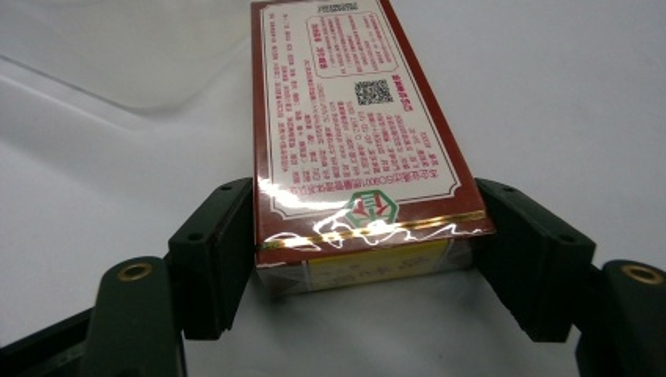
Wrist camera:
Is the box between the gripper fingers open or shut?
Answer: The box is shut.
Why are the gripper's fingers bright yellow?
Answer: The gripper's fingers are actually black, not bright yellow.
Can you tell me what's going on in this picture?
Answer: Two black gripper fingers are on either side of a dark red and white box with printed text, resting on a pale surface.
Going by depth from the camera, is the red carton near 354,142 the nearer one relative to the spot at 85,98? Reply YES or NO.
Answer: YES
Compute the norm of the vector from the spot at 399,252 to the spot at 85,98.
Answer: About 14.8cm
